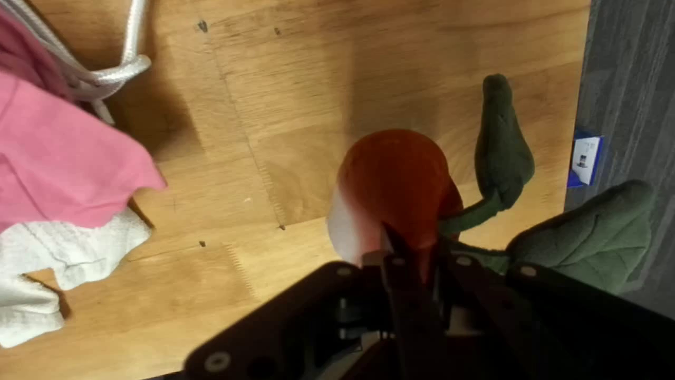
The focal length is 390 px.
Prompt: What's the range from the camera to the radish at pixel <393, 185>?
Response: The camera is 16.2 centimeters from the radish at pixel <393, 185>.

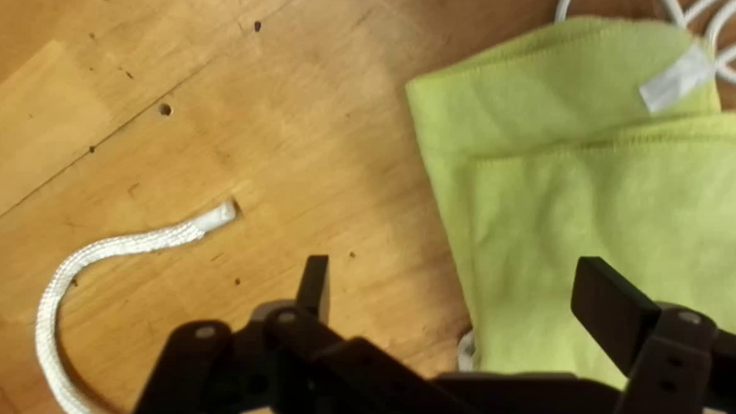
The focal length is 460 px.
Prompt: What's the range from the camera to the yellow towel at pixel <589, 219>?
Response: The camera is 25.8 centimeters from the yellow towel at pixel <589, 219>.

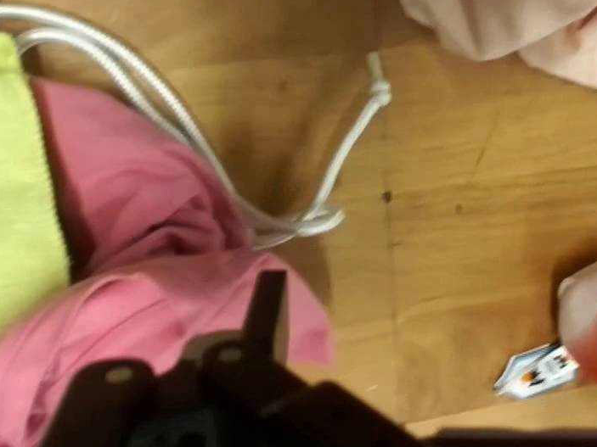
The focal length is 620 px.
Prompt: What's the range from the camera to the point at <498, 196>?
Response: The camera is 34.6 centimeters from the point at <498, 196>.

